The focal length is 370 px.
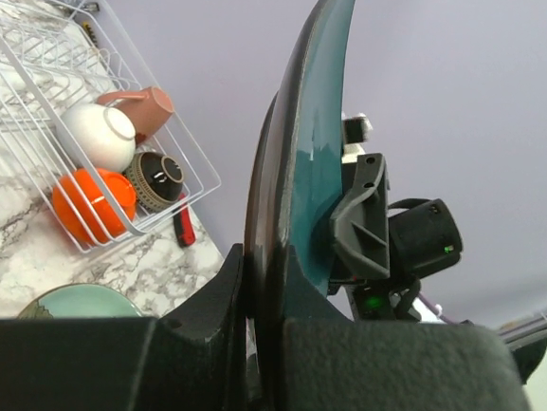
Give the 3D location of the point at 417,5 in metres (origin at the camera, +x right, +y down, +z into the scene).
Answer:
(0.253, -0.351, 0.640)

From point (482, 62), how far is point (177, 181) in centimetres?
56.8

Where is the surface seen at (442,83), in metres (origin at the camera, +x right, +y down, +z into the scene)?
(0.304, -0.220, 0.656)

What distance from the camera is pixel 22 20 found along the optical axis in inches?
25.18

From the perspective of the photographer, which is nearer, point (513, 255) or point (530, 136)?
point (530, 136)

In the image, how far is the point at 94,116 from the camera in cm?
53.9

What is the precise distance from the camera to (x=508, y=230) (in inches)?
27.09

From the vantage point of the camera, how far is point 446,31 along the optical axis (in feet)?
2.086

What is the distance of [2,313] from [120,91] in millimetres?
371

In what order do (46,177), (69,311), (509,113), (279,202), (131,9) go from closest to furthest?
(279,202) < (69,311) < (46,177) < (509,113) < (131,9)

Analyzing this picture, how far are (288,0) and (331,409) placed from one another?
2.592ft

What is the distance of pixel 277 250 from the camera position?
0.100 meters

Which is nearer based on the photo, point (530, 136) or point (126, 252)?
point (126, 252)

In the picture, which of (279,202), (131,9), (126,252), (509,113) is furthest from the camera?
(131,9)

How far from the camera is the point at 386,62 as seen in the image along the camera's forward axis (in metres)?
0.673

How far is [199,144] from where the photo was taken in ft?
2.653

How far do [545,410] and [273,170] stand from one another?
3.129m

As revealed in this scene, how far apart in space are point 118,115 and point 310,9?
0.409 m

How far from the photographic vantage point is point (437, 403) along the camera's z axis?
2.9 cm

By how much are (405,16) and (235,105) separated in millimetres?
360

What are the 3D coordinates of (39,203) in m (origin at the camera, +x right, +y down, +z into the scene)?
(-0.302, -0.002, 0.483)

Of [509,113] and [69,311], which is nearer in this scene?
[69,311]

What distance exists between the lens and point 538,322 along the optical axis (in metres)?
0.696
